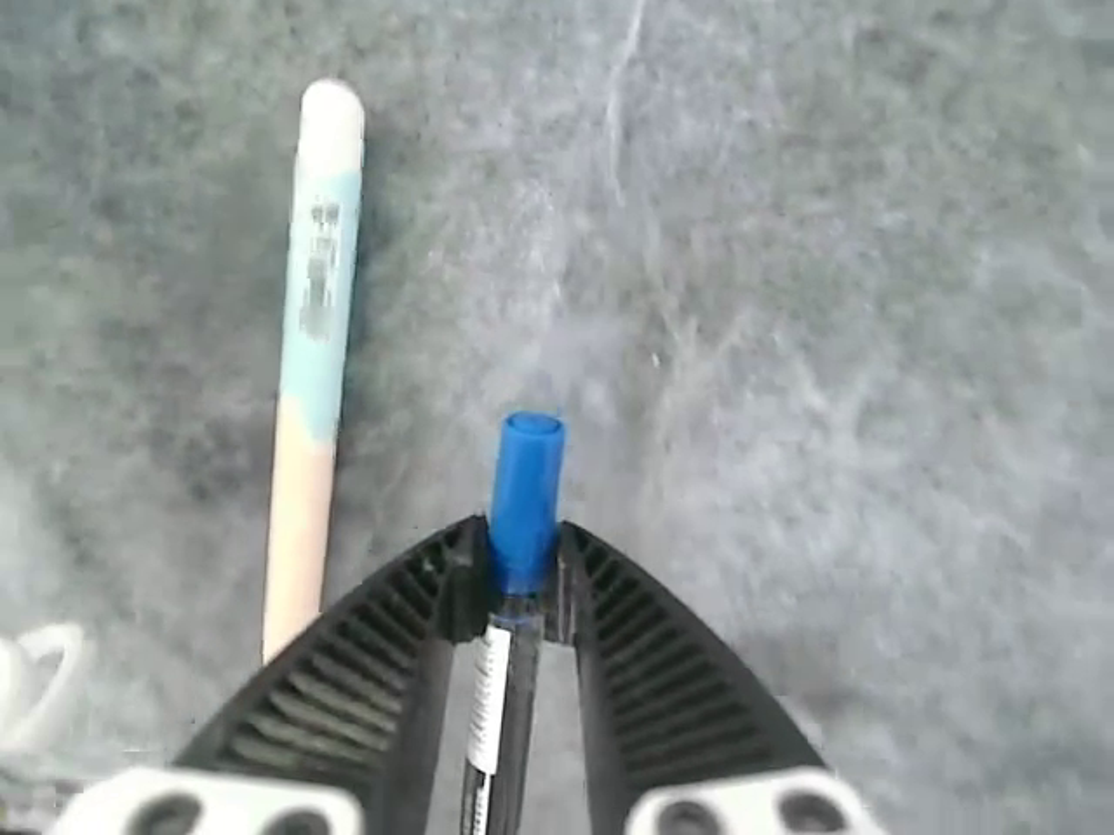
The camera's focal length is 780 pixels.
The blue cap measures 1.0 cm across.
Taking its longest dimension, the blue cap measures about 2.9 cm.
Measured from the camera, the pencil is 15.7 cm away.
